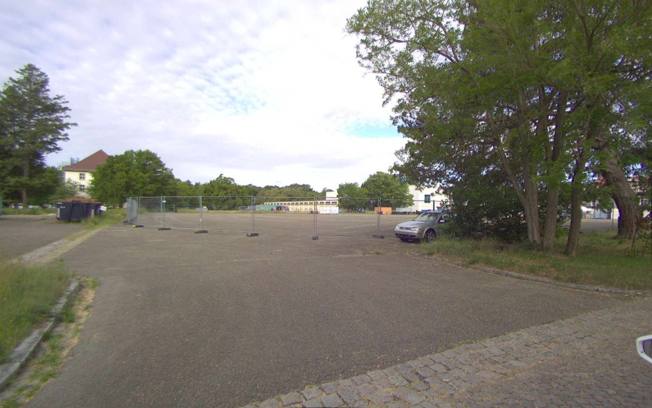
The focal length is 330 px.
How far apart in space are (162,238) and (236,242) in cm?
362

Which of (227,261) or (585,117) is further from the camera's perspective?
(227,261)

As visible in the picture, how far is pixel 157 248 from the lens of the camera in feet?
37.5

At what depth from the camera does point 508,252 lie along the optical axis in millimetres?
10070

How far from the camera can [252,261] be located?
8.93 meters

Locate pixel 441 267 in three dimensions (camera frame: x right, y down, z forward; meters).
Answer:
(2.95, 1.53, 8.69)

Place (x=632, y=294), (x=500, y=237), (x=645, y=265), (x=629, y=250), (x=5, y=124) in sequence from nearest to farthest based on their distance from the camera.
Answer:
(x=632, y=294), (x=645, y=265), (x=629, y=250), (x=500, y=237), (x=5, y=124)

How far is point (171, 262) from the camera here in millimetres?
8620

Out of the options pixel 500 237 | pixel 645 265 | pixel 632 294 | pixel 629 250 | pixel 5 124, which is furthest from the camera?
pixel 5 124

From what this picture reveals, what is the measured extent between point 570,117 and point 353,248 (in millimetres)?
7784

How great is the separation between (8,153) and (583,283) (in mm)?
96442

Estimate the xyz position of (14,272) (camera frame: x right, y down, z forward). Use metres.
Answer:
(-5.43, 1.10, 5.79)

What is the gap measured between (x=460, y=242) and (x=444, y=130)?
3625 mm

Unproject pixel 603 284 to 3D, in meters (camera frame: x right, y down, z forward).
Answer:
(5.68, 1.55, 6.90)

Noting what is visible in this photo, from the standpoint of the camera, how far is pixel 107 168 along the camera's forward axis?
218 feet

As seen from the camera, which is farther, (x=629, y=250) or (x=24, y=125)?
(x=24, y=125)

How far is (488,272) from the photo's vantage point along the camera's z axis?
841 cm

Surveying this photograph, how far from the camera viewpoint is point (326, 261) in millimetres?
9180

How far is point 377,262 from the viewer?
30.5 ft

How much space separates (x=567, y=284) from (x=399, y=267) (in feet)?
11.7

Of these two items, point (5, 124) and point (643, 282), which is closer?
point (643, 282)

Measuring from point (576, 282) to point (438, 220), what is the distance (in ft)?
27.3

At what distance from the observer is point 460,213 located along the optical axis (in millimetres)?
12860
